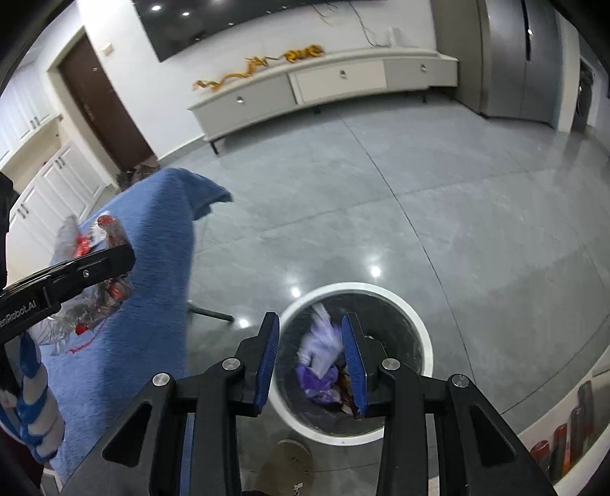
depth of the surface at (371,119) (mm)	1213
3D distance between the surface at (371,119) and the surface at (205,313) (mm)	1347
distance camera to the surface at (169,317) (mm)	264
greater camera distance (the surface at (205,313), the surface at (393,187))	surface at (393,187)
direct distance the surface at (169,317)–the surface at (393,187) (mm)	841
